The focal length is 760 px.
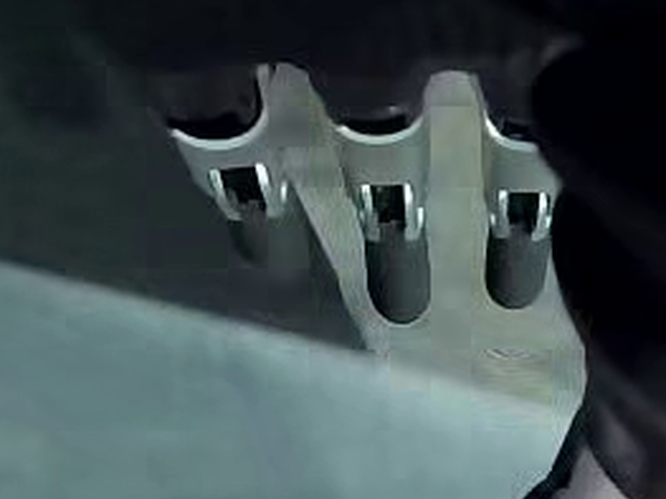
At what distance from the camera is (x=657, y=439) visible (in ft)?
0.23

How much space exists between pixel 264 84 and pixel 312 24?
0.05 meters

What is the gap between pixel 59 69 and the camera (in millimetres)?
194

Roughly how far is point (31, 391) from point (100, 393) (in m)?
0.03

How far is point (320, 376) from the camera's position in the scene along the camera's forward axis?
320 mm

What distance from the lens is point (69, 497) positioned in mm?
323

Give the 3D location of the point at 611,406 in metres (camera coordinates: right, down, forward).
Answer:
(0.029, 0.016, 0.075)

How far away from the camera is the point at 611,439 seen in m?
0.08

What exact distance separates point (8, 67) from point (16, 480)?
0.20 m

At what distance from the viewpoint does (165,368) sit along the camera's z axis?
0.35 m

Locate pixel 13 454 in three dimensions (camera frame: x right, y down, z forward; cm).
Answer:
(-13.2, 8.8, 34.4)

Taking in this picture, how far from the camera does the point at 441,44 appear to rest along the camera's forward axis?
86 millimetres

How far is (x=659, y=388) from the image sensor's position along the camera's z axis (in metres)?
0.07

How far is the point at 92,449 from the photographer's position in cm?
33.4

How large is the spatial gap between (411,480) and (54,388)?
0.550 ft

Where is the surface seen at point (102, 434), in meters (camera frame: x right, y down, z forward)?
(-0.095, 0.078, 0.337)
